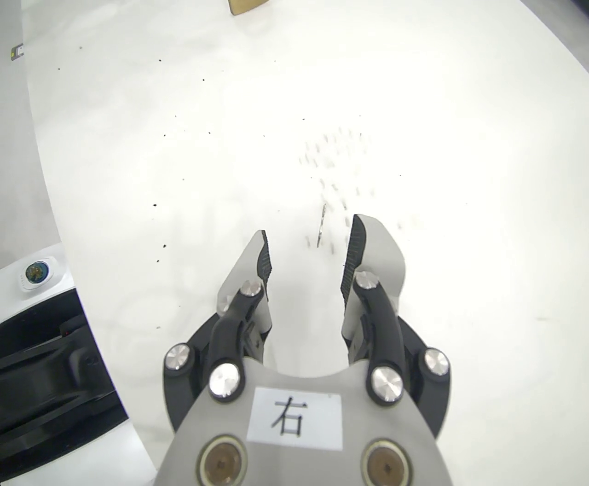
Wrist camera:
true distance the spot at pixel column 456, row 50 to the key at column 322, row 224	9.2 inches
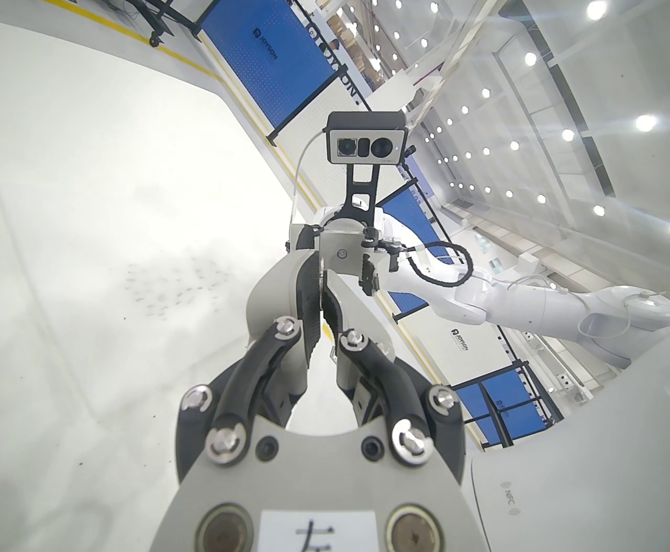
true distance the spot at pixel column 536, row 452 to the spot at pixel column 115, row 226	23.1 inches
